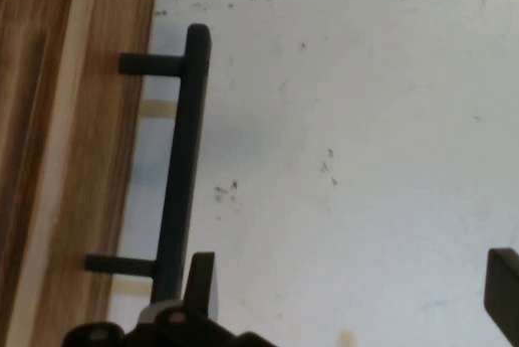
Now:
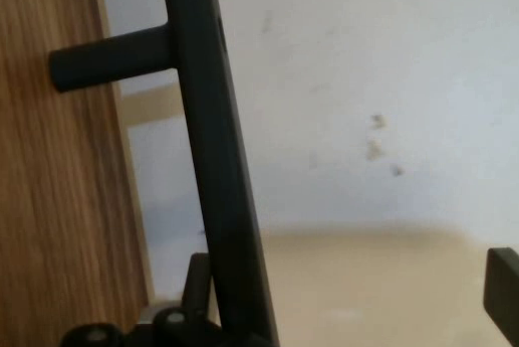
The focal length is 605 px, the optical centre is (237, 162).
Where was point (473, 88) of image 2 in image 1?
[385, 148]
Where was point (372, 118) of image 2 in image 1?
[328, 150]
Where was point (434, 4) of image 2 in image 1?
[376, 101]
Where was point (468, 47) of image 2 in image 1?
[388, 127]
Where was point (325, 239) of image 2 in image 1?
[284, 209]
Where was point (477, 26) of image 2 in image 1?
[395, 118]
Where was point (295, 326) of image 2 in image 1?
[253, 253]
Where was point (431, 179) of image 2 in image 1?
[351, 190]
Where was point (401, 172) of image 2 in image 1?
[336, 183]
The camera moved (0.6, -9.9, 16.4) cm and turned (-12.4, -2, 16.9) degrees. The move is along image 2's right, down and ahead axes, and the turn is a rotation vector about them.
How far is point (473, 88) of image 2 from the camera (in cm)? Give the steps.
Match in image 1: (385, 148)
Lens distortion: small
Without the rotation = (385, 148) rotated by (12.4, 2, -16.9) degrees = (382, -33)
Disparity in y = -33 - 88 = -121 px
Pixels from centre = -33 - 162 = -195 px
Depth = (focal length * move down - pixels from centre * move ahead) / disparity = (605 * (-9.9) - (-195) * 16.4) / (-121) = (-5989.5 - (-3198)) / (-121) = -2791.5 / (-121) = 23.1 cm
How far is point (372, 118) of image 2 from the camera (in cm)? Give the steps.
Match in image 1: (328, 150)
Lens distortion: small
Without the rotation = (328, 150) rotated by (12.4, 2, -16.9) degrees = (325, -13)
Disparity in y = -13 - 118 = -131 px
Pixels from centre = -13 - 162 = -175 px
Depth = (focal length * move down - pixels from centre * move ahead) / disparity = (605 * (-9.9) - (-175) * 16.4) / (-131) = (-5989.5 - (-2870)) / (-131) = -3119.5 / (-131) = 23.8 cm
